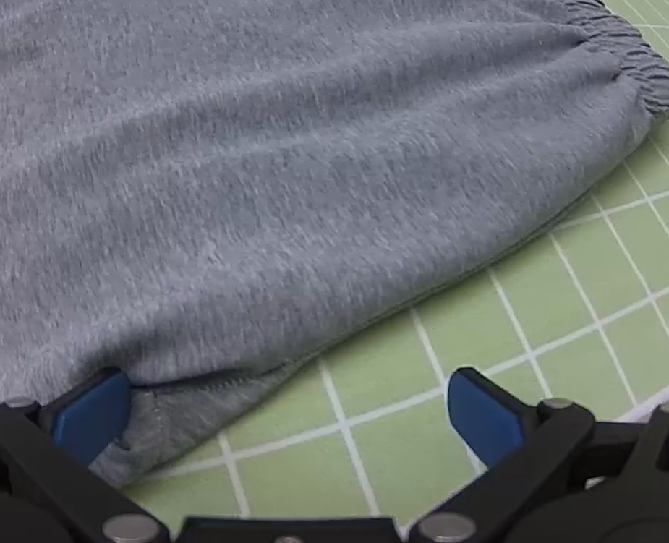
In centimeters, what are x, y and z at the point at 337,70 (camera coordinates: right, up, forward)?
(0.2, 8.7, 22.5)

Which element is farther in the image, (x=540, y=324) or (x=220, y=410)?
(x=540, y=324)

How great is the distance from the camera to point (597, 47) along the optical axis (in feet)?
0.825

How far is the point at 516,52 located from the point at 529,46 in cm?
1.1

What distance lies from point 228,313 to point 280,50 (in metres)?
0.133

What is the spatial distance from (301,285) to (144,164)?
0.079 metres

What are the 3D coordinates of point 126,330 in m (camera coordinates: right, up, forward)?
(-0.063, -0.019, 0.156)

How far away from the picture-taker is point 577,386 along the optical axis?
0.627 ft

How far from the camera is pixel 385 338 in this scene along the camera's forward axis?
189 mm

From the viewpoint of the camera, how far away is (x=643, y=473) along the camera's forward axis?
0.066 m

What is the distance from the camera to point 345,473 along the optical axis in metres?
0.164

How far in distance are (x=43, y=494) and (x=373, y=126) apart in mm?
189

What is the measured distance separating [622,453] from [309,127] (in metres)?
0.173

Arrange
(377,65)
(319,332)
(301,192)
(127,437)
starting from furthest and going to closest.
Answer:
(377,65)
(301,192)
(319,332)
(127,437)

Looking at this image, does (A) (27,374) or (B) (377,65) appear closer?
(A) (27,374)

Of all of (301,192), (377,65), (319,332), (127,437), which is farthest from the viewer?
(377,65)

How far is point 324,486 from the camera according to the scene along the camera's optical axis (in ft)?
0.529

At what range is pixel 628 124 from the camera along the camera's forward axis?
226 mm

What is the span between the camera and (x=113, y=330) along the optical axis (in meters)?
0.155

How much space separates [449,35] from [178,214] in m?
0.157

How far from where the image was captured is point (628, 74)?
0.242 meters

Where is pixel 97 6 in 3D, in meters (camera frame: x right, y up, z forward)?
(-0.122, 0.136, 0.237)

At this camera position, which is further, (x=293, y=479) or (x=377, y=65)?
(x=377, y=65)
